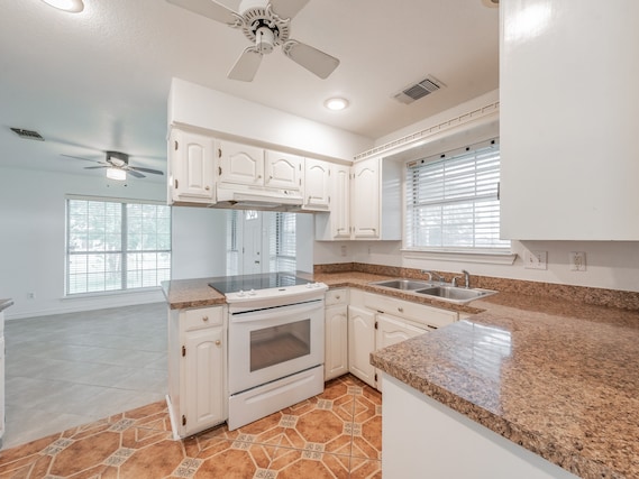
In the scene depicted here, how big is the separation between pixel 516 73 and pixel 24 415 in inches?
141

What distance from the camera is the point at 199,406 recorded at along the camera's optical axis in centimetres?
173

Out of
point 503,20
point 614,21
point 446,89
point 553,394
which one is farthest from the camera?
point 446,89

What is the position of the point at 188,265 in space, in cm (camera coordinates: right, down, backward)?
(-280, 55, -576)

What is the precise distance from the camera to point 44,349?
10.2 feet

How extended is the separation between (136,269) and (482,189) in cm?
589

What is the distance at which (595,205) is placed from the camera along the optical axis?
3.06 ft

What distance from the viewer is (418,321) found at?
192cm

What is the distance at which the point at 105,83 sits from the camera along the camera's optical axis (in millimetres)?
2017

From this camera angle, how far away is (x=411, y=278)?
269cm

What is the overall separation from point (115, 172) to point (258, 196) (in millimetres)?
2698

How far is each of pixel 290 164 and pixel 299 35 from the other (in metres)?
1.07

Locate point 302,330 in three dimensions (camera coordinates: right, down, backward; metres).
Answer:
(-0.14, 0.72, -2.15)

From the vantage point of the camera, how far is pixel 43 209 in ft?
14.5

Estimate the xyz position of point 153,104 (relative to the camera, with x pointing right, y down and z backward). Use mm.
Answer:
(-1453, -1174, -2358)

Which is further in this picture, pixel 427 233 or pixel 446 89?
pixel 427 233

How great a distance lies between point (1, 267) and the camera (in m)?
4.15

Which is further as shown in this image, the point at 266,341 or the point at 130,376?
the point at 130,376

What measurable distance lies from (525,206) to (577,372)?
59 centimetres

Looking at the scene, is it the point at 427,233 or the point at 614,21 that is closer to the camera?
the point at 614,21

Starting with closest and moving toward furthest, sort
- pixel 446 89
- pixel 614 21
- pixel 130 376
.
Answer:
1. pixel 614 21
2. pixel 446 89
3. pixel 130 376

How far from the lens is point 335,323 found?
7.87 feet

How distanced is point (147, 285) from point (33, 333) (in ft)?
6.13
